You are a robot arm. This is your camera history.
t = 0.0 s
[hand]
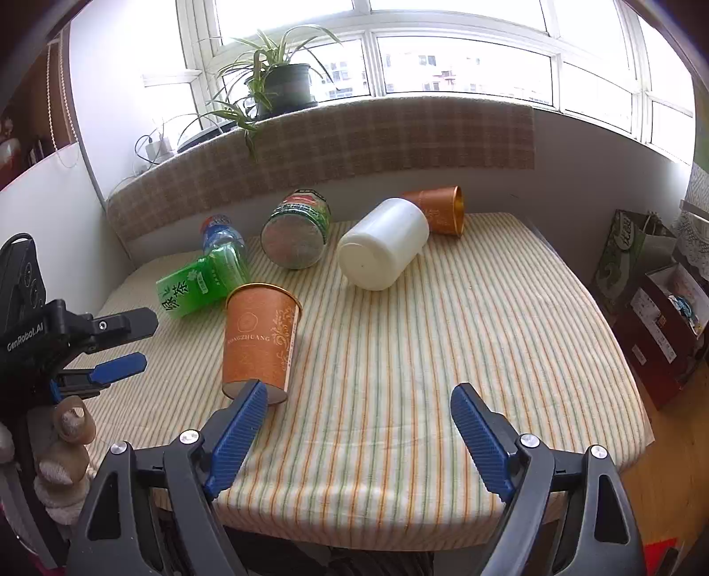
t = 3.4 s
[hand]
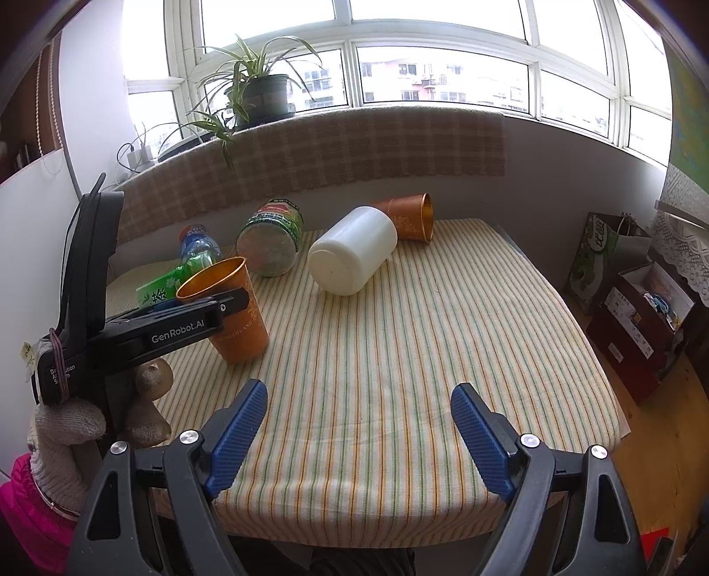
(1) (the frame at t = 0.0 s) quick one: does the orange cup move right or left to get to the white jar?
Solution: Right.
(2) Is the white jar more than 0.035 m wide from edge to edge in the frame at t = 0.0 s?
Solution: Yes.
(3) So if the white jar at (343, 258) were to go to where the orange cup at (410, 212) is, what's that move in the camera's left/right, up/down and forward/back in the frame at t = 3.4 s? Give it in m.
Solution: 0.085 m to the right, 0.077 m up and 0.073 m forward.
